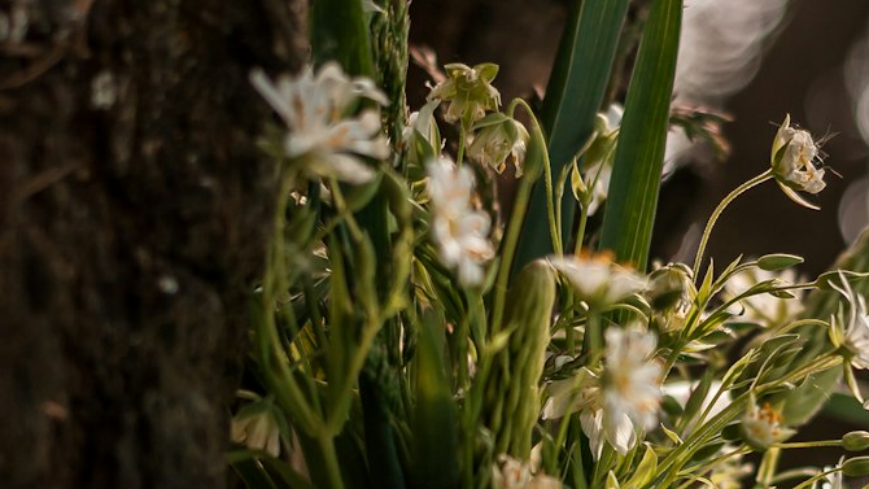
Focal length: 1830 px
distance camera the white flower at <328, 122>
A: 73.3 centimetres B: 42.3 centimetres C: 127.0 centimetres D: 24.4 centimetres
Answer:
D
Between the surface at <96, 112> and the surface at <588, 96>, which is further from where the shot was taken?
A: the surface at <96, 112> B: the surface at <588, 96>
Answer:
B
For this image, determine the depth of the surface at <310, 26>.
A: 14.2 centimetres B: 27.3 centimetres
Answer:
B
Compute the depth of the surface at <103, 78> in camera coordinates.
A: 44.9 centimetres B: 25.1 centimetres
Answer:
B
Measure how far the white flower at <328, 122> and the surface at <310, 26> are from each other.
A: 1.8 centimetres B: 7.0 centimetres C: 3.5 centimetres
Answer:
C
